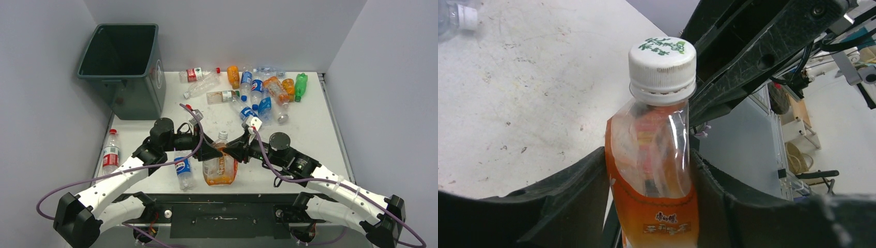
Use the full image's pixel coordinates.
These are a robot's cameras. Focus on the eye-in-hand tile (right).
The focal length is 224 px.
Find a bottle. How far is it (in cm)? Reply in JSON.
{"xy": [651, 155], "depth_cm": 10.6}
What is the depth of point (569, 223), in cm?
8.0
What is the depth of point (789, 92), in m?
1.33
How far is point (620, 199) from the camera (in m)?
0.11
